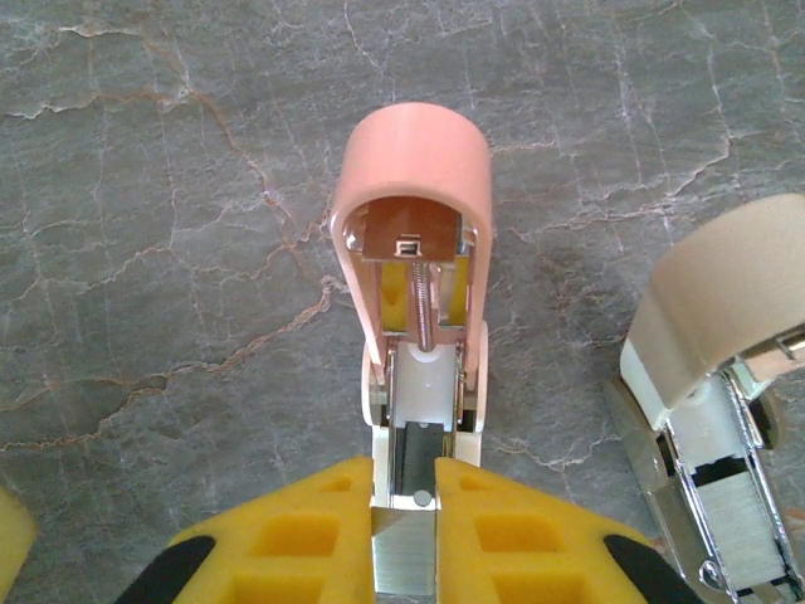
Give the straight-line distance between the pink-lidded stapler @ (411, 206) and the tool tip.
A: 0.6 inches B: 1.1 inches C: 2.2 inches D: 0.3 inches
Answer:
C: 2.2 inches
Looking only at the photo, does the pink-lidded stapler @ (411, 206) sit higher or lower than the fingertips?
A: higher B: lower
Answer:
A: higher
